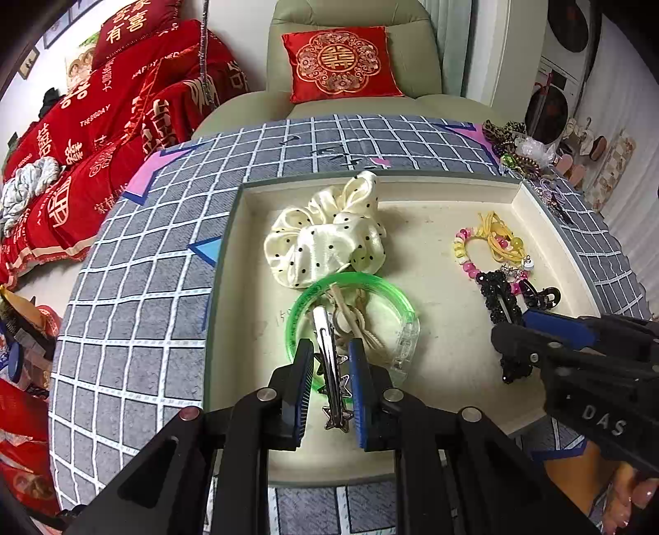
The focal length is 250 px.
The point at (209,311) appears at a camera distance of 13 cm.
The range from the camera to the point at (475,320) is 15 cm.
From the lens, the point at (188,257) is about 20 cm away.
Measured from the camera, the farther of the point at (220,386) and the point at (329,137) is the point at (329,137).
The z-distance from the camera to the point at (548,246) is 18 cm.
